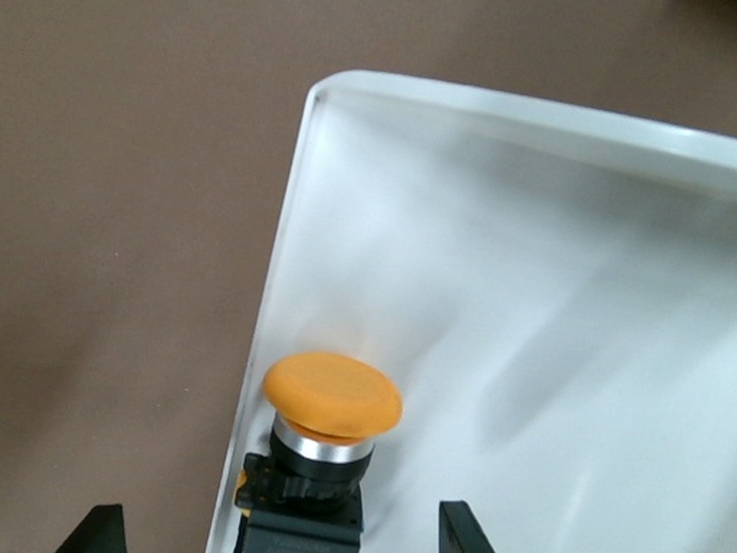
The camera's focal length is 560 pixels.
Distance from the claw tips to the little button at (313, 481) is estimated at 0.020 meters.
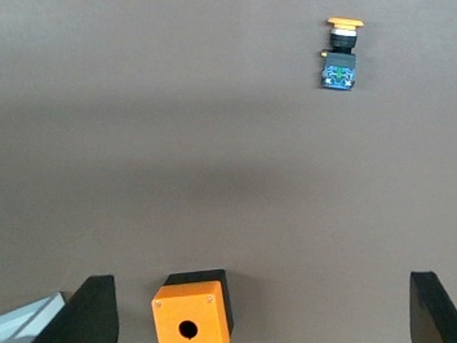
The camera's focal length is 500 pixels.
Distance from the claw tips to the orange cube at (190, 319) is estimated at 0.437 meters.
